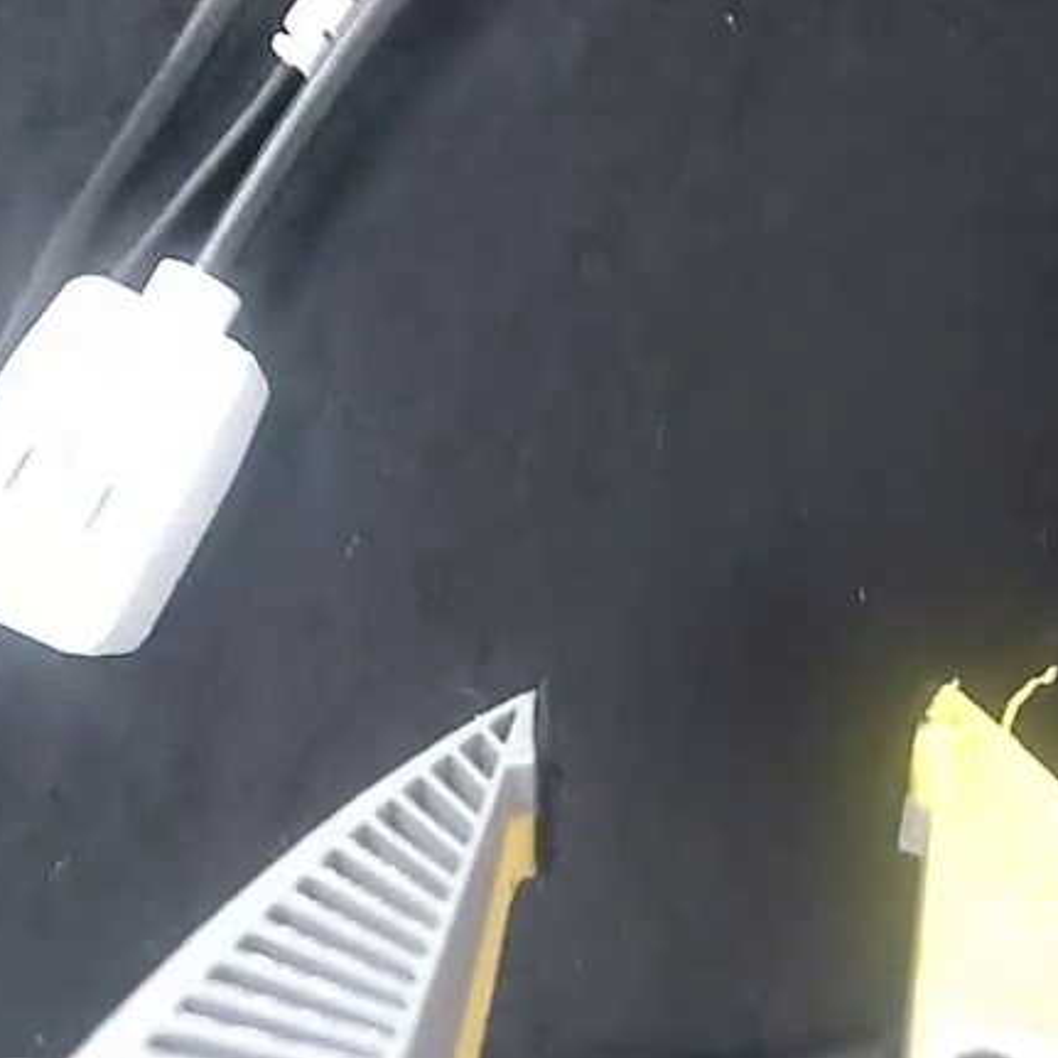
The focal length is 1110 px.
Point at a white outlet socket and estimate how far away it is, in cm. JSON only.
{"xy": [84, 472], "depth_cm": 16.5}
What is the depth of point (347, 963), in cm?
8.6
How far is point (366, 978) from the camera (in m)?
0.084
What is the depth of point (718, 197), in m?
0.191
